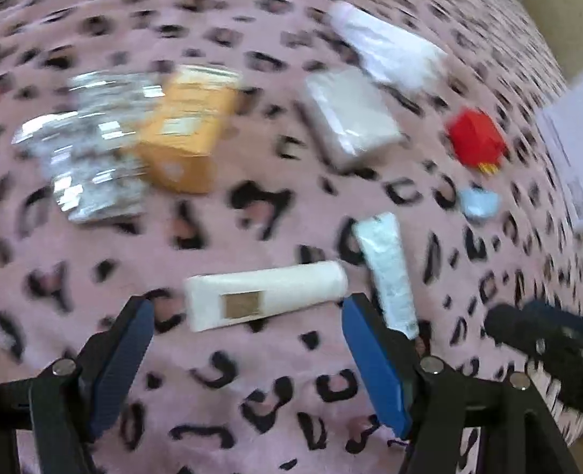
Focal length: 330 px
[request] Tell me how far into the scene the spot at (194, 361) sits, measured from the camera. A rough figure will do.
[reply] 8 inches.
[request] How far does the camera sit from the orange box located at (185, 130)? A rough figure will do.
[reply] 7 inches.
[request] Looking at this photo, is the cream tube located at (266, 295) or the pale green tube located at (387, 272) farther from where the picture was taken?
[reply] The pale green tube.
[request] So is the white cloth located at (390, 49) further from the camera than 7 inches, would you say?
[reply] Yep.
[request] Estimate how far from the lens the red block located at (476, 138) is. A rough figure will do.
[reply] 11 inches.
